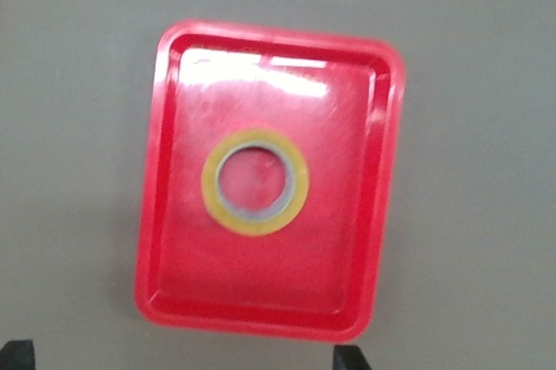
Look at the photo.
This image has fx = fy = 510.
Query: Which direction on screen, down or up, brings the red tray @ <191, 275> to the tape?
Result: Up.
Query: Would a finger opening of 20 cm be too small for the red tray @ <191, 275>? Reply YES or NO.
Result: YES.
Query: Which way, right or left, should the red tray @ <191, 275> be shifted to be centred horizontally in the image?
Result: Right.
